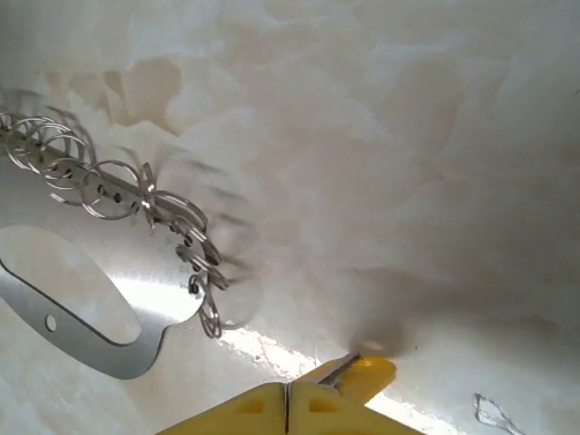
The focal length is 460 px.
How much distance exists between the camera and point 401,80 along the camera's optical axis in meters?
0.13

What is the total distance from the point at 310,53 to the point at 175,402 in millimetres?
137

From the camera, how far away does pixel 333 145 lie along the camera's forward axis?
14.2cm

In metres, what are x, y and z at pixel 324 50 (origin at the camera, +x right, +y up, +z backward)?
(0.011, 0.052, -0.142)

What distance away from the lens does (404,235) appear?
133mm

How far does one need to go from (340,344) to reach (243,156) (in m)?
0.07

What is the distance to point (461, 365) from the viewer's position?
0.415 feet

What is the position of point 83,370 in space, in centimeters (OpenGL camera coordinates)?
(-9.2, -6.8, -19.7)

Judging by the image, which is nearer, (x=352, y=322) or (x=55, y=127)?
(x=352, y=322)

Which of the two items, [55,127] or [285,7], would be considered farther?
[55,127]

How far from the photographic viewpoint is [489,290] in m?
0.12

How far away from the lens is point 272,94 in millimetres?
150

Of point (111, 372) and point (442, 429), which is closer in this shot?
point (442, 429)

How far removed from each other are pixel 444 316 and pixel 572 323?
3.1 centimetres

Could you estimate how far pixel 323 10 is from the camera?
141 mm

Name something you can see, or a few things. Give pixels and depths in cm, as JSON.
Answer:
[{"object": "table", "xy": [459, 415], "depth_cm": 12.7}]

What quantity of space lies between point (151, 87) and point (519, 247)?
5.42 inches

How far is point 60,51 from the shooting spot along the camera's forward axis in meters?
0.20
